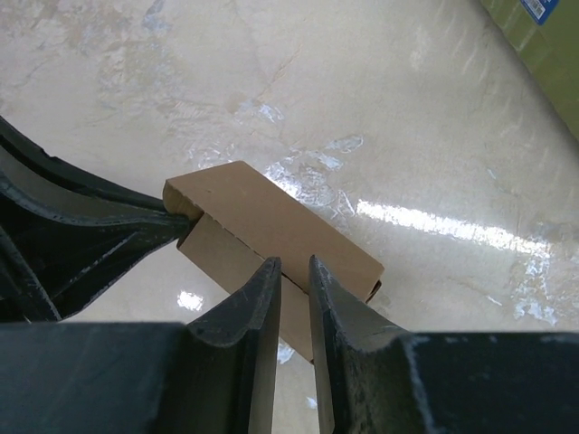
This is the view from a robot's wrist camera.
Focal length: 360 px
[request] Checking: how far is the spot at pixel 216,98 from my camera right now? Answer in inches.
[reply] 13.1 inches.
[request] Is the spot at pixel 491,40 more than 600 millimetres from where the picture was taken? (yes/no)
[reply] No.
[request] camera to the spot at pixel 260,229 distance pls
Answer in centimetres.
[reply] 17.9 centimetres.
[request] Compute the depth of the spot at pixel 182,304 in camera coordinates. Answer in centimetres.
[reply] 32.4 centimetres.
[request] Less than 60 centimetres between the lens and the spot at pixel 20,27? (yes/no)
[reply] Yes.
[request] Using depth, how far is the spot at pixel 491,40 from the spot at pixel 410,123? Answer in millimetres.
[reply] 92 millimetres.
